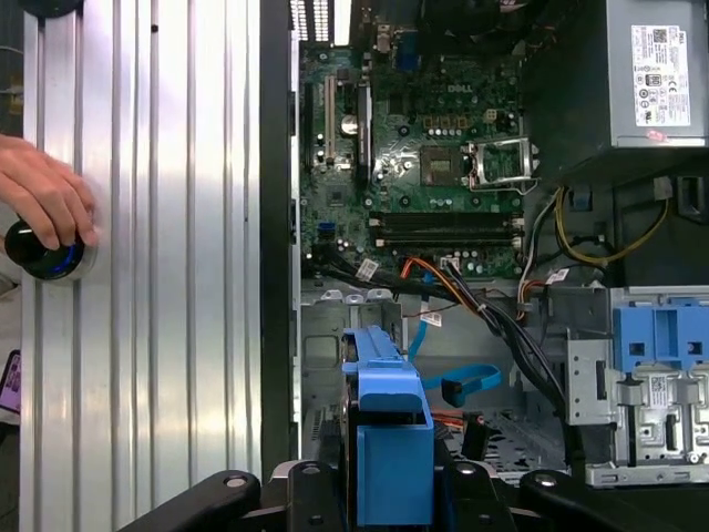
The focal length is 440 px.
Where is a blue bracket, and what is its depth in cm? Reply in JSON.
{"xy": [668, 333], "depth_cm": 31.4}
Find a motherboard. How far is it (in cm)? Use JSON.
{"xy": [412, 141], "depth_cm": 46.3}
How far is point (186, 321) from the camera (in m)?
0.47
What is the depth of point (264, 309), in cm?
29.4
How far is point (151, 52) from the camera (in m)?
0.48
